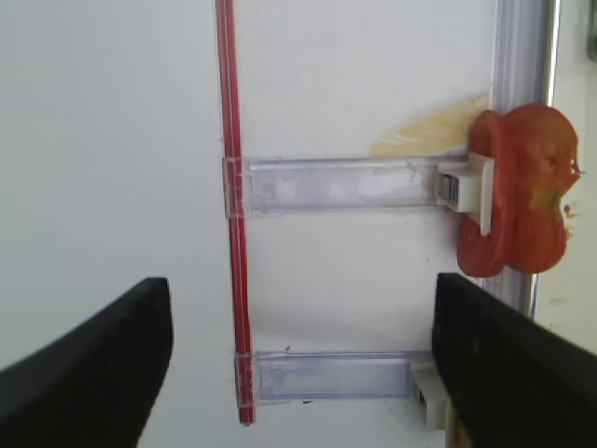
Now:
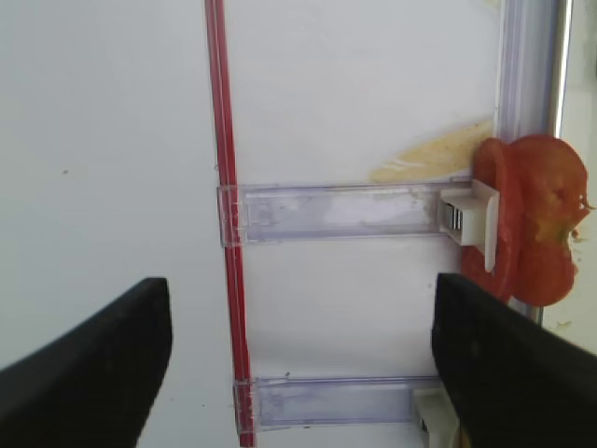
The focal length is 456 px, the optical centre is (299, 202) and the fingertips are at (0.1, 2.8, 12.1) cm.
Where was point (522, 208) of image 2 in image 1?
[516, 177]
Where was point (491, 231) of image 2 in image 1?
[486, 199]
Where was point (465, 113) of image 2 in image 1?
[461, 88]
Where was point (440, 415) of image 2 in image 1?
[437, 386]
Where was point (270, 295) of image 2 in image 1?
[273, 267]
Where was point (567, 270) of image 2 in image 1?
[559, 235]
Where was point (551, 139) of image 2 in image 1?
[544, 107]
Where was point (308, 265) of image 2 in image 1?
[309, 237]
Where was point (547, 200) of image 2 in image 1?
[540, 167]
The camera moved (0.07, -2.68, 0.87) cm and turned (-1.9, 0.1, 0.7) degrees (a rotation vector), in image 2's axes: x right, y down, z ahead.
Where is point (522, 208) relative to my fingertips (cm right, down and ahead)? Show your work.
Match in image 1: (516, 177)
Lens distortion: small
Corrected for the turn = (516, 177) rotated by (1.9, -0.1, -0.7) degrees = (515, 159)
Parallax in y = 159 - 208 = -49 px
Pixels from centre = 159 - 202 = -43 px
Depth = (focal length * move down - pixels from centre * move ahead) / parallax = (456 * (-2.68) - (-43) * 0.87) / (-49) = (-1222.08 - (-37.41)) / (-49) = -1184.67 / (-49) = 24.2 cm
Right of the camera = (x - centre x) * depth / focal length = (522 - 299) * 24.2 / 456 = 11.8 cm
Down from the camera = (y - centre y) * depth / focal length = (208 - 202) * 24.2 / 456 = 0.3 cm
Offset = (right, down, depth) - fingertips = (11.8, 0.3, 24.2) - (0.1, 2.8, 12.1) = (11.7, -2.5, 12.1) cm
If I closed now, would that point be between the fingertips? no
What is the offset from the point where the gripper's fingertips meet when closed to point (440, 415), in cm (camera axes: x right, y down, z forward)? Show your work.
Match in image 1: (437, 386)
Lens distortion: small
Corrected for the turn = (437, 386) rotated by (1.9, -0.1, -0.7) degrees = (437, 367)
Parallax in y = 367 - 415 = -48 px
Pixels from centre = 367 - 202 = 165 px
Depth = (focal length * move down - pixels from centre * move ahead) / parallax = (456 * (-2.68) - 165 * 0.87) / (-48) = (-1222.08 - 143.55) / (-48) = -1365.63 / (-48) = 28.5 cm
Right of the camera: about 8.7 cm
Down from the camera: about 13.2 cm
Offset = (right, down, depth) - fingertips = (8.7, 13.2, 28.5) - (0.1, 2.8, 12.1) = (8.6, 10.4, 16.4) cm
If I closed now, would that point be between the fingertips? no
